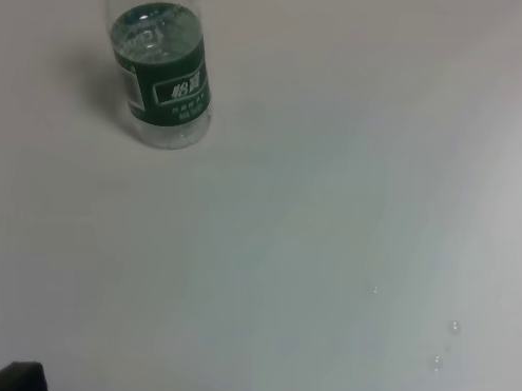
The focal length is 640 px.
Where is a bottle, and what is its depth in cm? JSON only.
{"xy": [155, 36], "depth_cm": 38.2}
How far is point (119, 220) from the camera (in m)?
0.415
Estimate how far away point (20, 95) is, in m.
0.480
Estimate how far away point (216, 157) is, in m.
0.449
